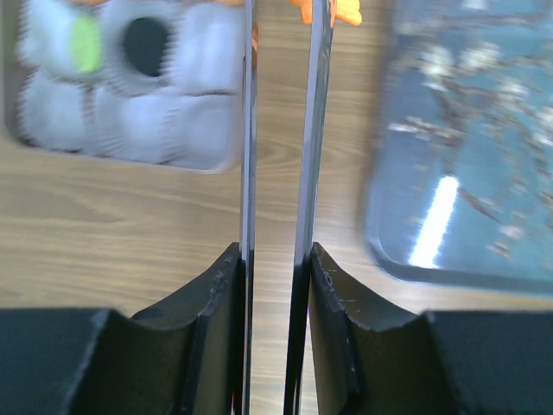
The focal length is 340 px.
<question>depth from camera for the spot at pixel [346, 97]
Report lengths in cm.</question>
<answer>About 29.1cm.</answer>
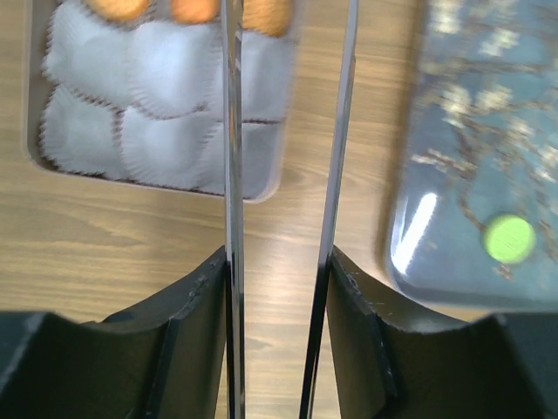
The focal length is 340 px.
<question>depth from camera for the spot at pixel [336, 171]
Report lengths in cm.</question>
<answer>About 31.1cm.</answer>
